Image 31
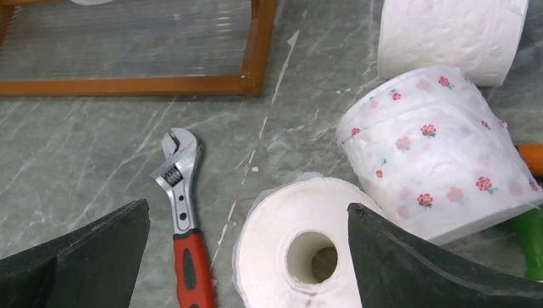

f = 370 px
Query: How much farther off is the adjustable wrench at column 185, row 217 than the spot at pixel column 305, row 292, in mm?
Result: 147 millimeters
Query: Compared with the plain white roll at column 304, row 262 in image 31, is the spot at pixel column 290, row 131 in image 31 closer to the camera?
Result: no
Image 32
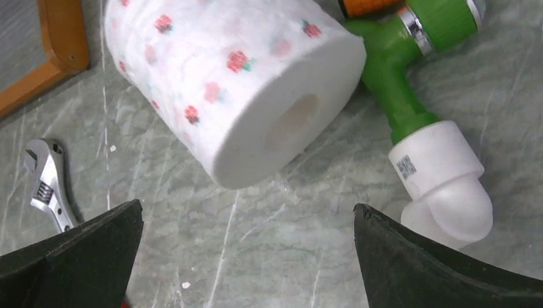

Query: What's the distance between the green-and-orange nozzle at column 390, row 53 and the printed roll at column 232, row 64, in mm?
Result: 98 millimeters
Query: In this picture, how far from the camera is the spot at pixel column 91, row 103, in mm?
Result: 353 millimeters
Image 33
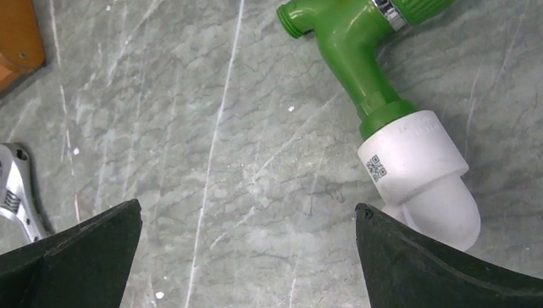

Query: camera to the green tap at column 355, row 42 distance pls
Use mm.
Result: 178 millimeters
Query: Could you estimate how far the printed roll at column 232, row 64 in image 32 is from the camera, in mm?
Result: 165 millimeters
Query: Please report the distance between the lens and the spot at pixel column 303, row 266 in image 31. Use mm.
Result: 266 millimeters
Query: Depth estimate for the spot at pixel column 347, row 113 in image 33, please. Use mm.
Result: 208 millimeters
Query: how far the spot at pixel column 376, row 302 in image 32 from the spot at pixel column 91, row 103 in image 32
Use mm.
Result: 330 millimeters
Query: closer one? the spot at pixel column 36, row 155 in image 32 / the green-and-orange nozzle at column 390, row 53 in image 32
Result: the green-and-orange nozzle at column 390, row 53 in image 32
